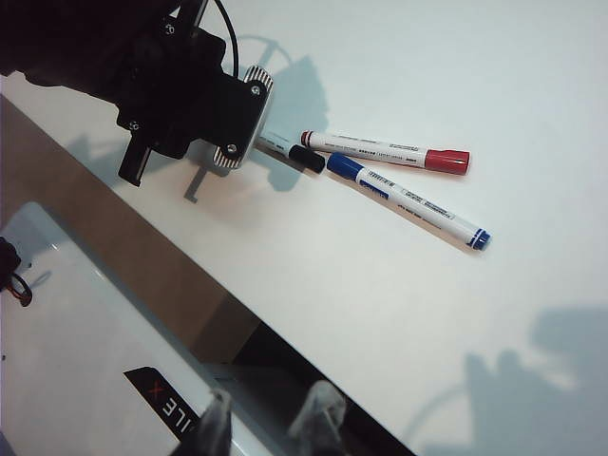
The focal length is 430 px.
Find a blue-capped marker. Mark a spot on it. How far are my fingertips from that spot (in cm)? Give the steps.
Where the fingertips would meet: at (269, 394), depth ≈ 9.6 cm
Blue-capped marker: at (471, 235), depth ≈ 31.5 cm
Forward = object depth - fingertip depth = 31.5 - 9.6 = 21.9 cm
Right of the fingertips ≈ 12.7 cm
Down from the fingertips ≈ -3.1 cm
Straight-line distance = √(forward² + right² + down²) = √(21.9² + 12.7² + (-3.1)²) = 25.5 cm
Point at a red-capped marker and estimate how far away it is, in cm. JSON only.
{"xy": [452, 161], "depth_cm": 33.2}
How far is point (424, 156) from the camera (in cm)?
34.1
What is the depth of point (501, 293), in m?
0.313
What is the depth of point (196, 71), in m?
0.309
